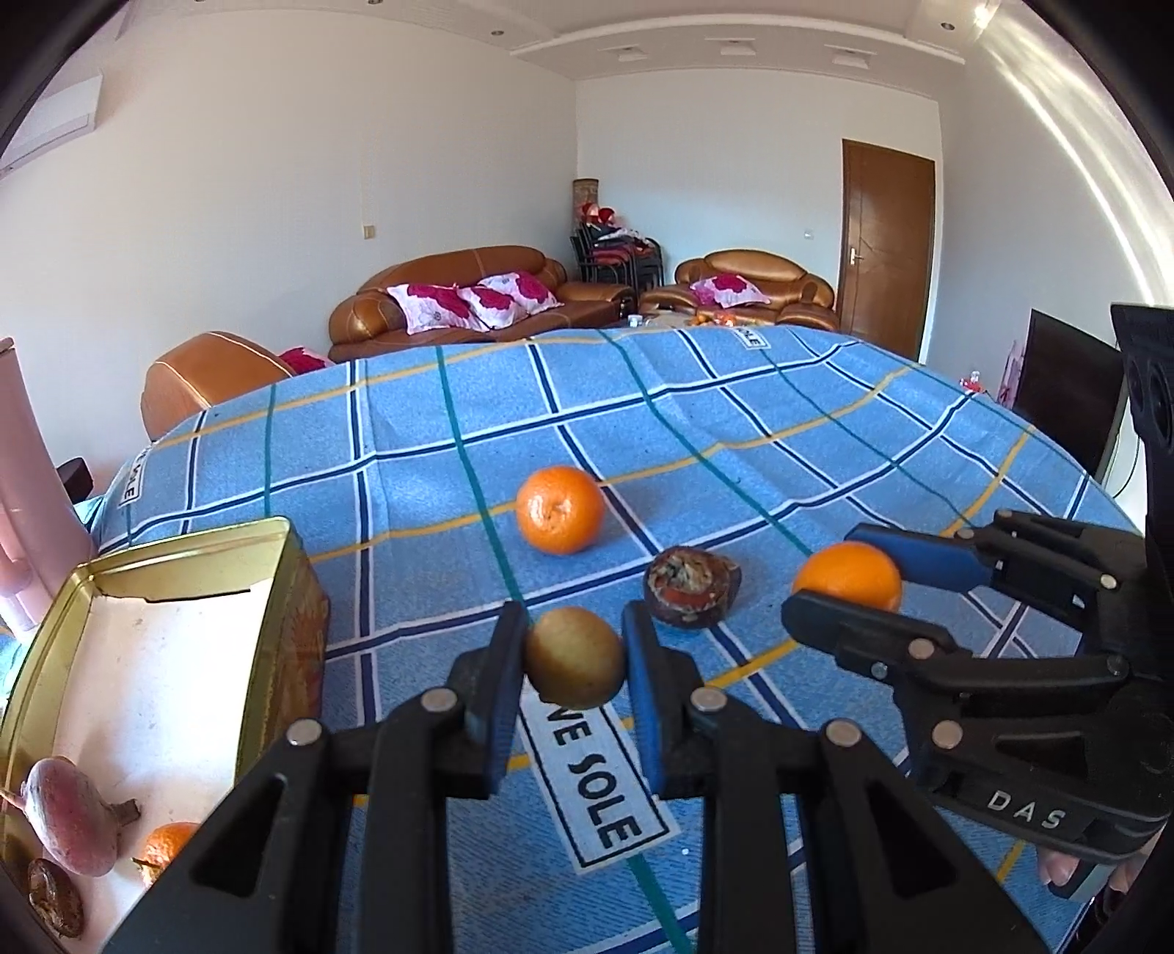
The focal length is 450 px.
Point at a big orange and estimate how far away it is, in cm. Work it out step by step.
Pixel: (560, 501)
Edges: (516, 510), (604, 510)
Size in pixels = 604 - 516 = 88 px
Real size ≈ 4.5 cm
Distance from the camera = focal length × real size / size in pixels = 450 × 4.5 / 88 = 23.0 cm
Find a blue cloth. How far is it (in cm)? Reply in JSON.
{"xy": [397, 461], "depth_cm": 29.9}
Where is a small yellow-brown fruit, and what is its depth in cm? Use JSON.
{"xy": [577, 664], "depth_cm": 9.9}
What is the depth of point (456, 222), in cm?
273.8
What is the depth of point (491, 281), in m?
2.65
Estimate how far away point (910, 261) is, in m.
2.69
